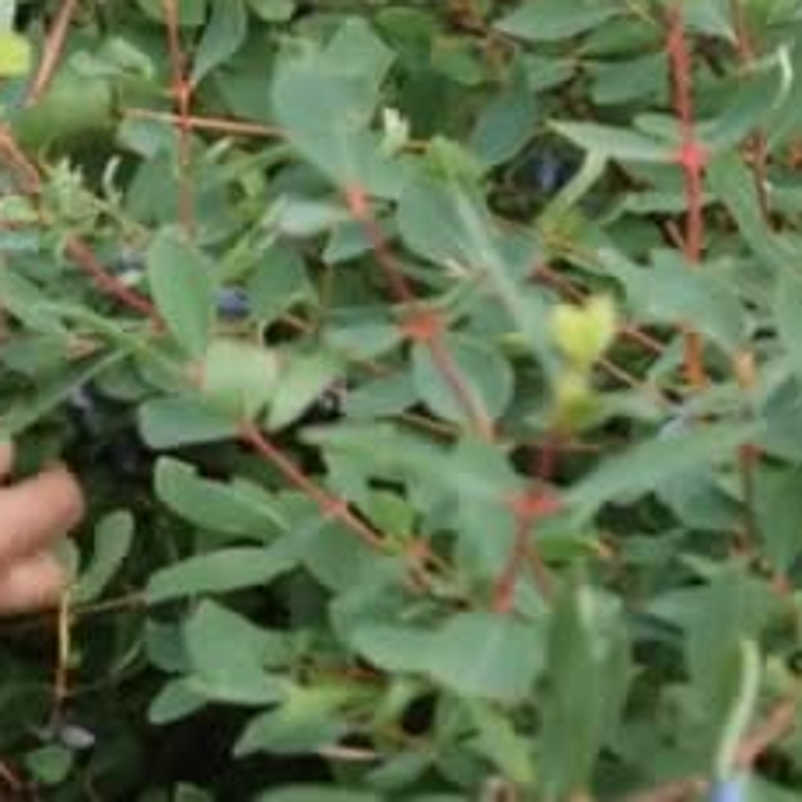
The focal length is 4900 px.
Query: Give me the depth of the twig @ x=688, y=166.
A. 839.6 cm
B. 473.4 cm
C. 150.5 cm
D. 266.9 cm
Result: C
